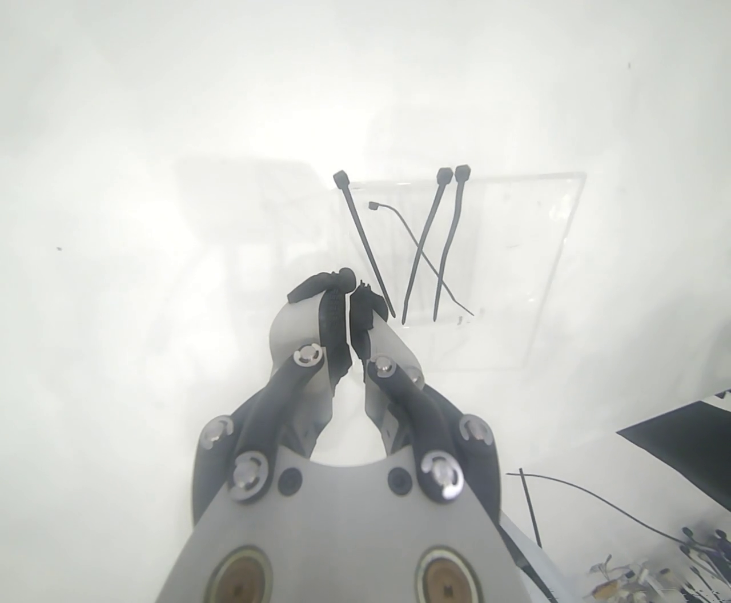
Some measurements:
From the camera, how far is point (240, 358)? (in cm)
It's roughly 17.0cm from the lens.
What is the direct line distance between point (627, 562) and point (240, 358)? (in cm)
Close to 463.5cm.
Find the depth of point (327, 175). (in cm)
The camera is 13.8cm from point (327, 175).
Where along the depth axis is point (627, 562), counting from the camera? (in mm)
Roughly 2608mm.
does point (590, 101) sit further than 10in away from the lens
No.
